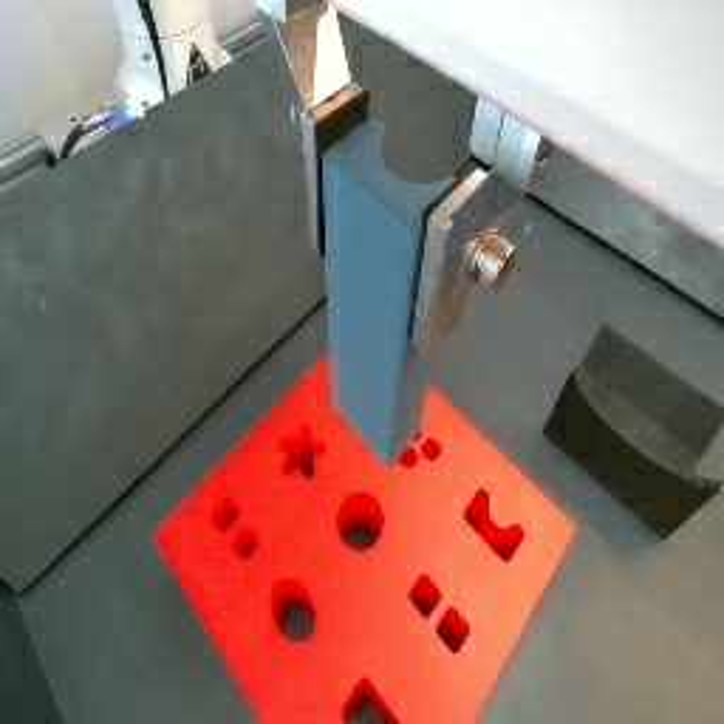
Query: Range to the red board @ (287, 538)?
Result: 13.1 in
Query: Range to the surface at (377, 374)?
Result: 6.6 in
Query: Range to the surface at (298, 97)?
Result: 5.0 in
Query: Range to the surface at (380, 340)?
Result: 6.1 in
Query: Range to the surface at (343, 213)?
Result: 5.4 in
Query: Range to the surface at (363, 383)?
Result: 7.0 in
